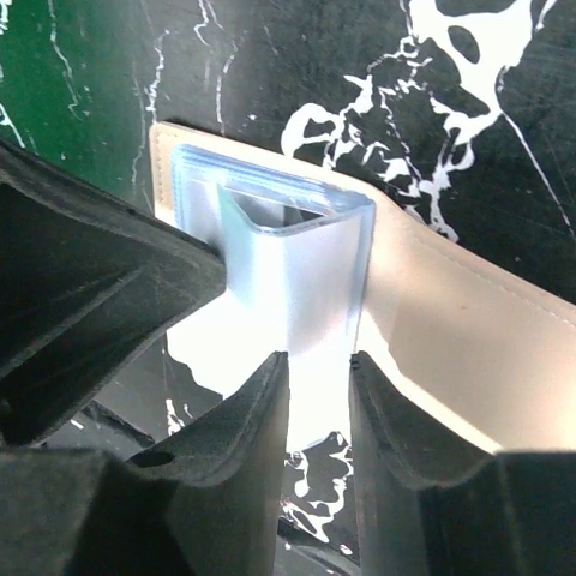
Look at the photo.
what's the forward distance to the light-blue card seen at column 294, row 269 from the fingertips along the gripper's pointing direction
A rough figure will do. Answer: 2 cm
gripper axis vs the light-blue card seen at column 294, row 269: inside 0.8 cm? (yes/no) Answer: No
